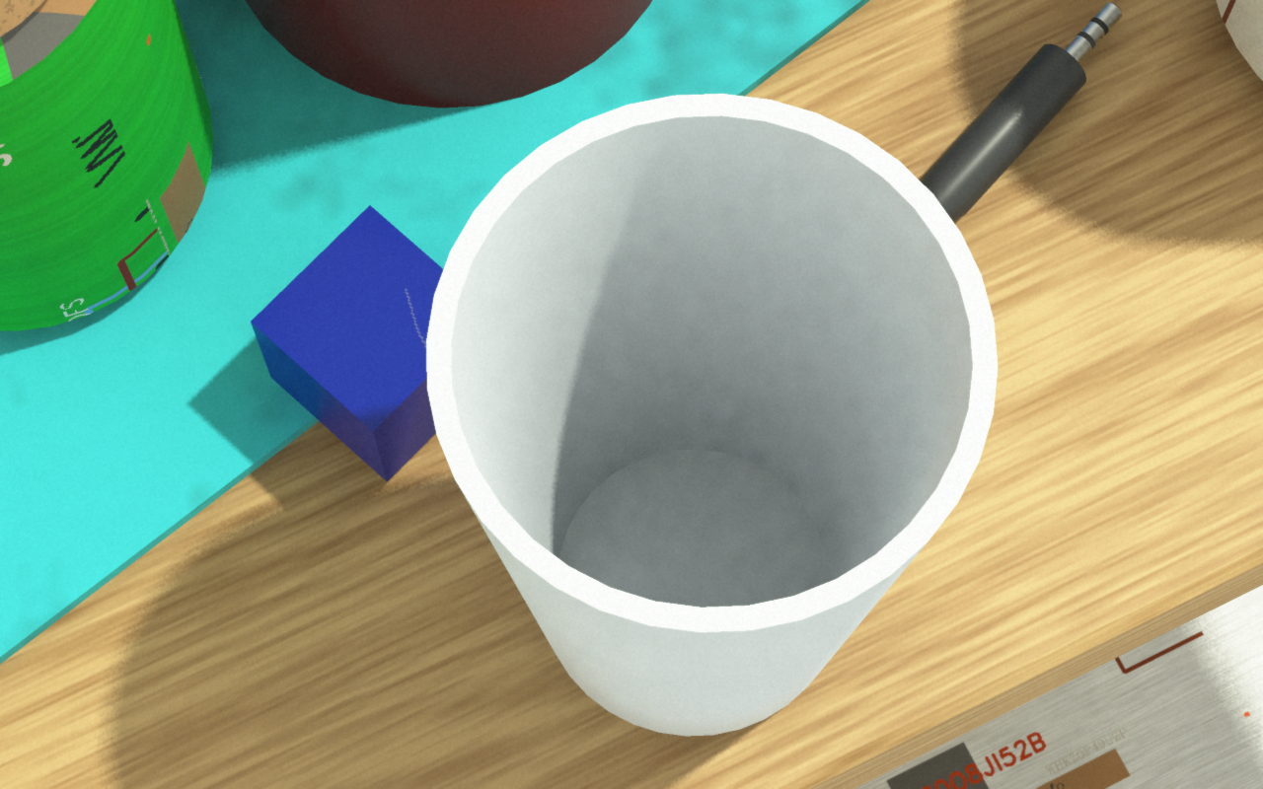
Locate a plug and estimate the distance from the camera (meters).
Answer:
(1013,118), 0.460 meters

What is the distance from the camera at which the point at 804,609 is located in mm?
331

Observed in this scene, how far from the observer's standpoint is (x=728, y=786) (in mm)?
434

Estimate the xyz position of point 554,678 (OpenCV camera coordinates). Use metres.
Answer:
(-0.012, 0.044, 0.439)

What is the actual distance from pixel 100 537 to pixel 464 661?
0.200 ft

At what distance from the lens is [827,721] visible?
43.7 cm

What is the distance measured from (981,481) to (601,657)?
0.099 m

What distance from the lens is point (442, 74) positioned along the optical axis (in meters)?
0.455

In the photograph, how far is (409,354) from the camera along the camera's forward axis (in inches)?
16.77

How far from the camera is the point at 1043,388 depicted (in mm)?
455

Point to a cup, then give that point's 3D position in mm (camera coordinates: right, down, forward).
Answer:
(708, 394), at (12, 0, 428)

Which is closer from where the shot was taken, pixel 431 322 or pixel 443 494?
pixel 431 322

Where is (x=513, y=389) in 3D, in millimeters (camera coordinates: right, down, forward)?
(-16, -1, 383)

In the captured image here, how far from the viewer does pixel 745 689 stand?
387mm

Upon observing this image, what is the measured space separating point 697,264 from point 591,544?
0.070 metres

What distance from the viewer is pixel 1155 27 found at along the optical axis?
1.561ft

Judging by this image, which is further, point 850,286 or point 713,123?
point 850,286

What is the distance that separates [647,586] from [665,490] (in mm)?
16
